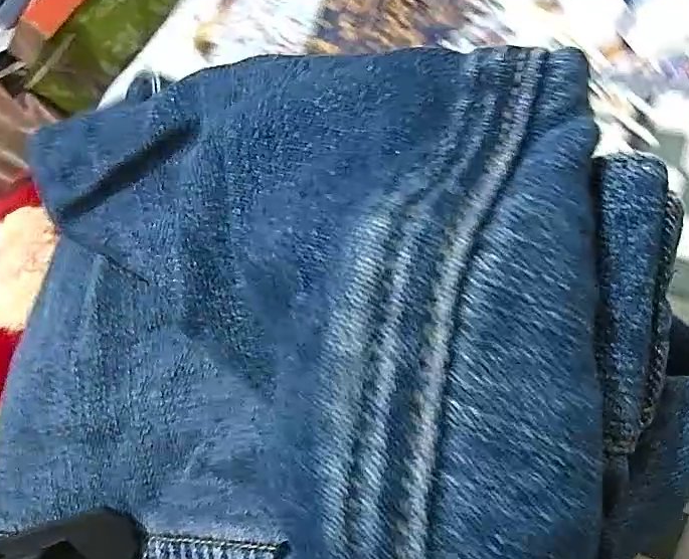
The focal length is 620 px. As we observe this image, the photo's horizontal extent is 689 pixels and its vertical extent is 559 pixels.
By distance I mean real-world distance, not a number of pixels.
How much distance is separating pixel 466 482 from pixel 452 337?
1.6 centimetres

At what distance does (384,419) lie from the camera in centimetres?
6.9

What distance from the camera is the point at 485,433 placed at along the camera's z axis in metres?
0.066

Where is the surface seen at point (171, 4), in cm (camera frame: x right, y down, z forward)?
(-46.4, -73.8, 148.2)

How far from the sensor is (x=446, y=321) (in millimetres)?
70

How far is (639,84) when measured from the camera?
0.630 ft

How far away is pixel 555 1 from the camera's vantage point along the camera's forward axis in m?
0.245

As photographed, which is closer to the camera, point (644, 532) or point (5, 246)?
point (644, 532)

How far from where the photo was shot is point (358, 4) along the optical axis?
0.437 m

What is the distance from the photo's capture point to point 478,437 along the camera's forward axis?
0.215 feet

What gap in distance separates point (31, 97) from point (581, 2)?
5.802 feet

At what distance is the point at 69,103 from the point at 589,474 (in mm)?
1811

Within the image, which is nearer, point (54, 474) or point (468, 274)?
point (468, 274)

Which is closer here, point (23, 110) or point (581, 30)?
point (581, 30)

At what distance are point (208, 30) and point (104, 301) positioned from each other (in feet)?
1.529

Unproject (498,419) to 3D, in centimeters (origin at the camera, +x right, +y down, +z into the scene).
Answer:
(1.7, 1.5, 6.6)

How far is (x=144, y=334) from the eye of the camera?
0.550ft
